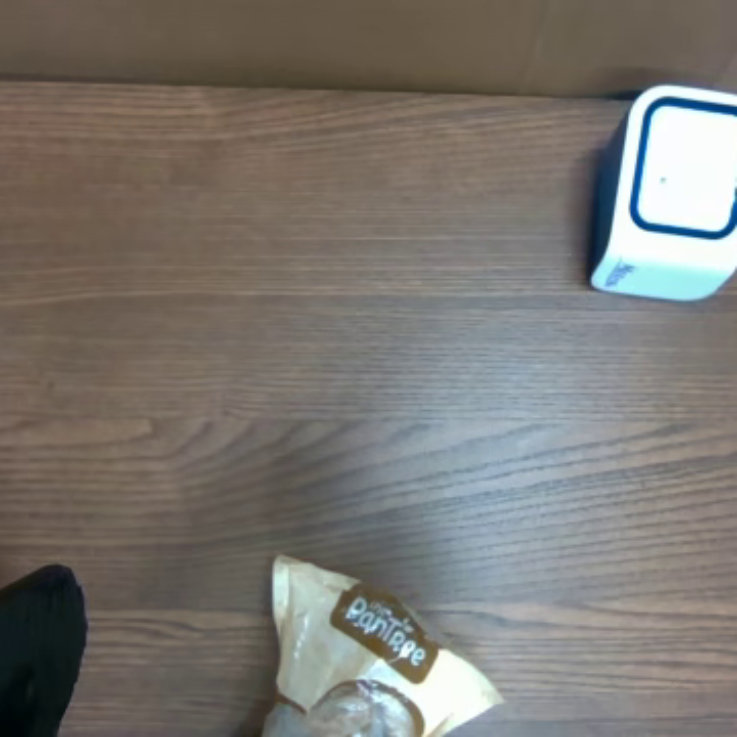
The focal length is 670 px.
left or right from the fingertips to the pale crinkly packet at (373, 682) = left
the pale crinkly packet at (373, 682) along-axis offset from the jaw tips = 193 millimetres
